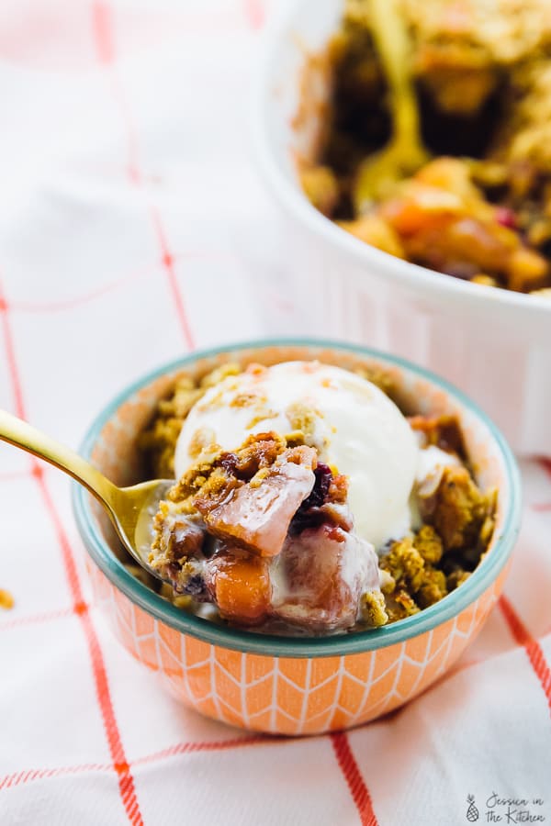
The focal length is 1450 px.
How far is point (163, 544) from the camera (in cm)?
37.6
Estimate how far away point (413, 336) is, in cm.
51.3
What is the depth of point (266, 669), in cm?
37.4
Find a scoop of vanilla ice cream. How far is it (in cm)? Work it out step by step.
Position in the image: (323, 426)
Edges: (209, 389), (415, 472)
Span in pixels = sqrt((415 - 209)^2 + (472 - 389)^2) = 222 px
Physical span: about 6.2 cm
Distance from the camera = focal length * physical span / span in pixels = 1450 * 6.2 / 222 = 40.5 cm
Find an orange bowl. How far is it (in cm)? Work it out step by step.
Position in the image: (279, 660)
Edges: (92, 579), (503, 575)
Span in pixels = sqrt((503 - 92)^2 + (579 - 575)^2) = 411 px
Physical span: about 11.1 cm
Distance from the camera = focal length * physical span / span in pixels = 1450 * 11.1 / 411 = 39.2 cm
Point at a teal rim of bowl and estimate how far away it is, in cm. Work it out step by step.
Position in the image: (300, 642)
Edges: (76, 521), (513, 543)
Span in pixels = sqrt((513 - 76)^2 + (543 - 521)^2) = 438 px
Physical span: about 11.6 cm
Distance from the camera = focal length * physical span / span in pixels = 1450 * 11.6 / 438 = 38.4 cm
